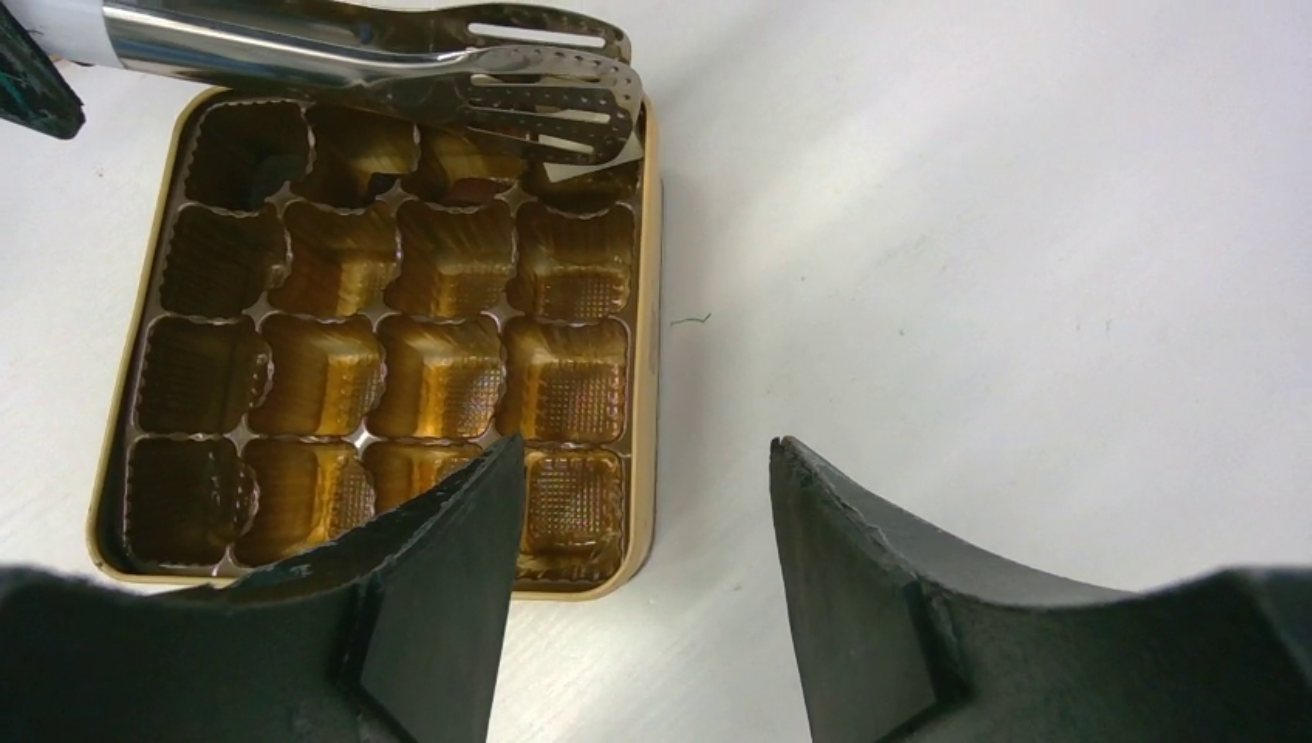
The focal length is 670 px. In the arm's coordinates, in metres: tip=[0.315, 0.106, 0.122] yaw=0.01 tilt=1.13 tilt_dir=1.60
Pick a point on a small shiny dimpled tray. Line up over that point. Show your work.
Small shiny dimpled tray: at (398, 308)
Spot straight below the gripper: (665, 489)
Gap right in the image ≈ -0.096 m
Gap up in the image ≈ 0.063 m
Image right, in the arm's axes = (cos(yaw), sin(yaw)) = (cos(0.01), sin(0.01)) = (1.000, 0.010)
Image up, in the arm's axes = (-sin(yaw), cos(yaw)) = (-0.010, 1.000)
Move = gap right × image right + gap up × image up = -0.096 × (1.000, 0.010) + 0.063 × (-0.010, 1.000) = (-0.097, 0.062) m
New position = tip + move = (0.315, 0.106) + (-0.097, 0.062) = (0.218, 0.168) m
Length of the move = √((-0.097)² + 0.062²) = 0.115 m
Lined up already (within 0.02 m)? 0.115 ≥ 0.02, so no
